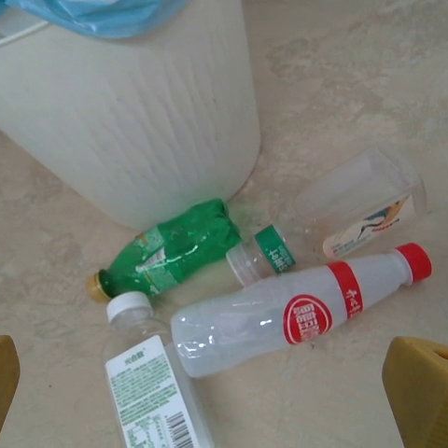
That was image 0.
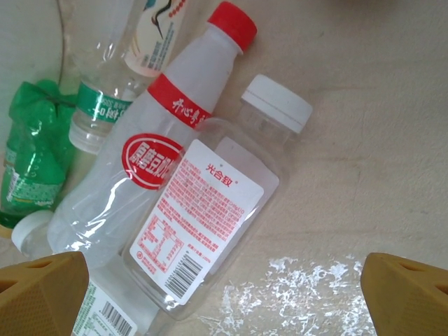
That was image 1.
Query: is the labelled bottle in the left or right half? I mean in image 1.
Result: left
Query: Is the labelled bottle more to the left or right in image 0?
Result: right
